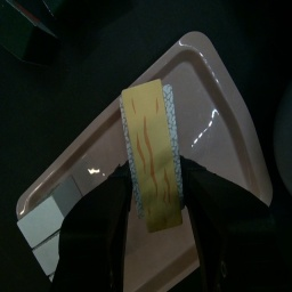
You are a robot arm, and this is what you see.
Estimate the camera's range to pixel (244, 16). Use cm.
It's 17.8 centimetres away.
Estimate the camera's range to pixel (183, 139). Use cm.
It's 19.6 centimetres away.
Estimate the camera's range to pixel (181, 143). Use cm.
It's 19.7 centimetres away.
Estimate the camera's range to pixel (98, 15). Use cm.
It's 17.7 centimetres away.
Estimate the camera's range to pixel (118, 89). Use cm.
It's 18.6 centimetres away.
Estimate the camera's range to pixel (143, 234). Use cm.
It's 21.1 centimetres away.
